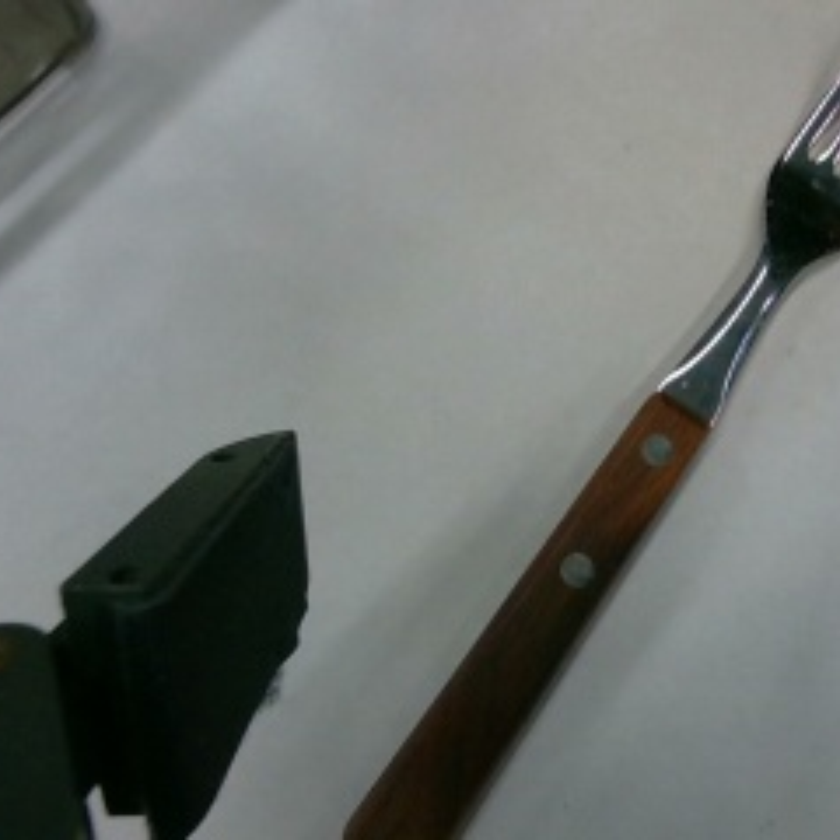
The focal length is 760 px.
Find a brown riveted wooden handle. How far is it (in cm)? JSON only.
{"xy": [421, 799], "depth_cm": 13.3}
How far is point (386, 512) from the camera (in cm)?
14.8
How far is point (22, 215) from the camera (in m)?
0.160
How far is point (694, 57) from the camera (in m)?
0.171
